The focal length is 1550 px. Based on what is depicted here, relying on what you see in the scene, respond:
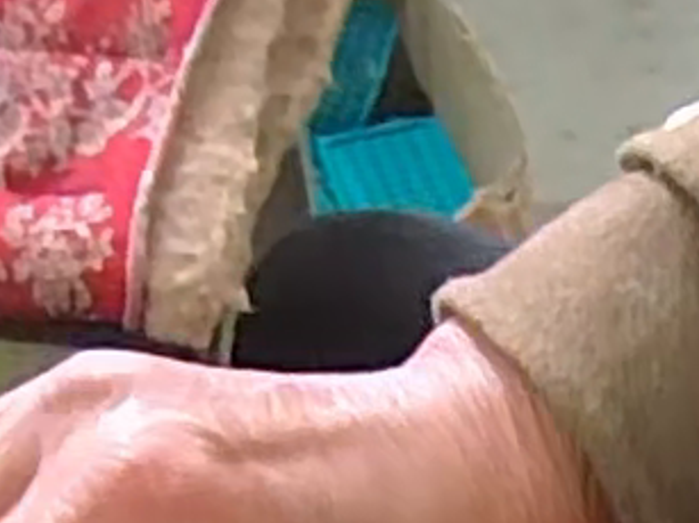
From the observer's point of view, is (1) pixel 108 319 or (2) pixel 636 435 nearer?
(2) pixel 636 435

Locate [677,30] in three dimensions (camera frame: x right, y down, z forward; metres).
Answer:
(0.311, -0.218, 1.442)

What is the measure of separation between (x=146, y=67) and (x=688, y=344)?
221mm

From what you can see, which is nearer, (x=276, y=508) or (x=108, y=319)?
(x=276, y=508)

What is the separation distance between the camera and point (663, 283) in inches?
10.57

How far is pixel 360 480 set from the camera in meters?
0.24

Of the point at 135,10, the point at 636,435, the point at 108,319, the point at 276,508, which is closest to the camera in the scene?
the point at 276,508

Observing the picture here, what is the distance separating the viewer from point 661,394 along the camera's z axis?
259 mm

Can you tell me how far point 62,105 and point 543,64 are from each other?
40.74 inches

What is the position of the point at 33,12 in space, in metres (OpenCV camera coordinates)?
(-0.094, -0.074, 0.457)

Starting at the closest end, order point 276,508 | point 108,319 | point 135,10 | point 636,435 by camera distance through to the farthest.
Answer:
point 276,508
point 636,435
point 108,319
point 135,10

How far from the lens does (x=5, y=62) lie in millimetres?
448

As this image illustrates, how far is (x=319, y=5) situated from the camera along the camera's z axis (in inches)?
18.33

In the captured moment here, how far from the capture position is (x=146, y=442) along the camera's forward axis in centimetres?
22.0

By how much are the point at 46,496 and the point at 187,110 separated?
0.722 ft

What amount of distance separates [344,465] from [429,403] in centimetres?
2.6

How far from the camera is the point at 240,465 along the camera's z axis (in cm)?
22.6

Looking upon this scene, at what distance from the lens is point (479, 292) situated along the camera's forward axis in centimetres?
28.6

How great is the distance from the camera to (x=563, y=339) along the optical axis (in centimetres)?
26.5

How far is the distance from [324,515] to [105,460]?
3.4cm

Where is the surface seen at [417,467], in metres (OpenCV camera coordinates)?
(0.011, 0.032, 0.247)

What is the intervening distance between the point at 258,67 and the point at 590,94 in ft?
3.25
